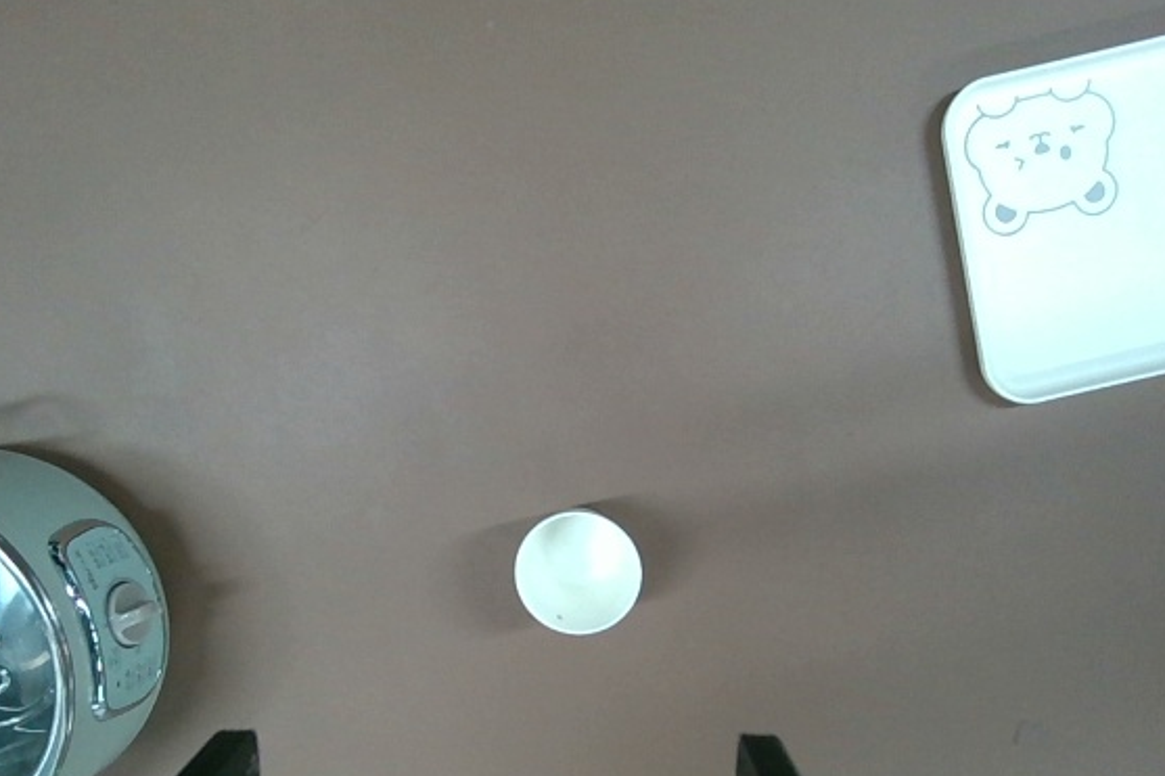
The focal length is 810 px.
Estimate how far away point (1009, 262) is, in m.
0.555
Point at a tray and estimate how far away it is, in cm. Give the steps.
Location: (1078, 157)
Endpoints: (1071, 58), (1127, 382)
Apparent span = √((1127 - 1071)² + (382 - 58)²) = 329 px
Actual span ≈ 22.3 cm
Depth = focal length · actual span / apparent span = 810 · 22.3 / 329 = 54.9 cm
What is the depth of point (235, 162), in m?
0.552
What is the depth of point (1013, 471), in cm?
57.3
